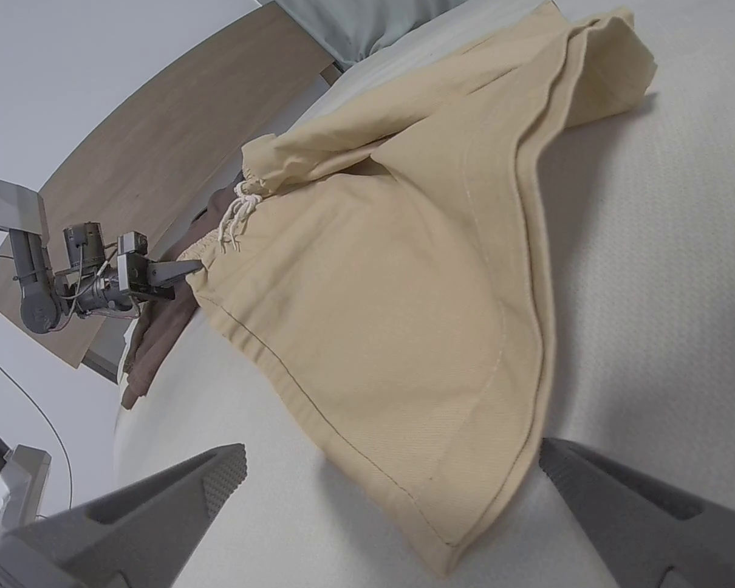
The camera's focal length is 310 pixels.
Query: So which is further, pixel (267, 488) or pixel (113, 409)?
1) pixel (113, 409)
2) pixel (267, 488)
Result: 1
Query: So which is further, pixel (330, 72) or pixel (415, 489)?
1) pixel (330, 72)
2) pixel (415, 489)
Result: 1
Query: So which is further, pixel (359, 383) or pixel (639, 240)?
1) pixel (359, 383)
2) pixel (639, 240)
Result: 1
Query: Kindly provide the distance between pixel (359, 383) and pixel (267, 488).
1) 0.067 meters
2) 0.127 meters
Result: 1
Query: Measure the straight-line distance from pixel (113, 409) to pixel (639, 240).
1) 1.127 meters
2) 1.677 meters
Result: 1
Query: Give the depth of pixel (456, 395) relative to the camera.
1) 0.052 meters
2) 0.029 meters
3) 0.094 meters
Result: 3
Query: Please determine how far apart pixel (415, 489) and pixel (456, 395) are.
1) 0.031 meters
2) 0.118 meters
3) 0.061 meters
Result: 1
